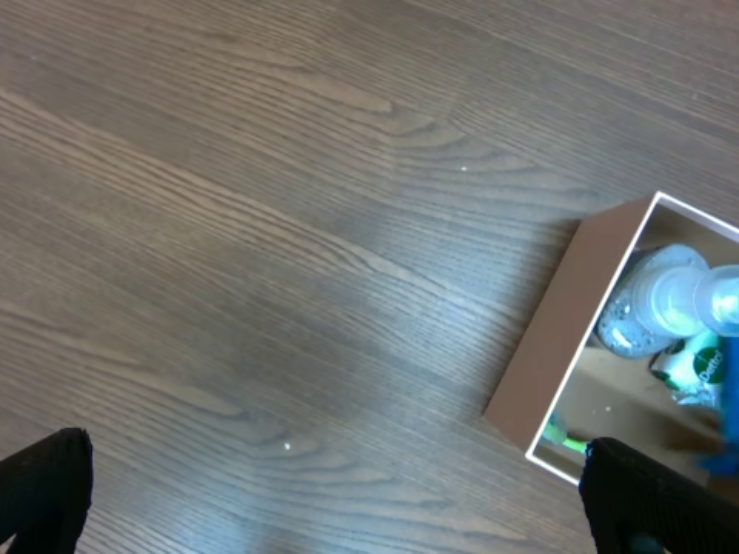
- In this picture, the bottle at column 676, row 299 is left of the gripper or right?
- right
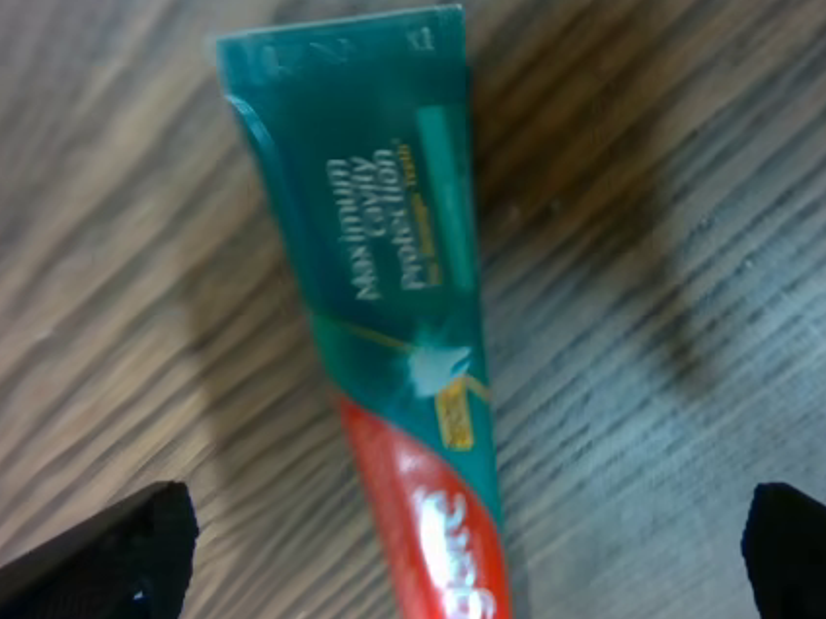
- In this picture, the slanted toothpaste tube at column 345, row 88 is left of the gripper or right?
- left
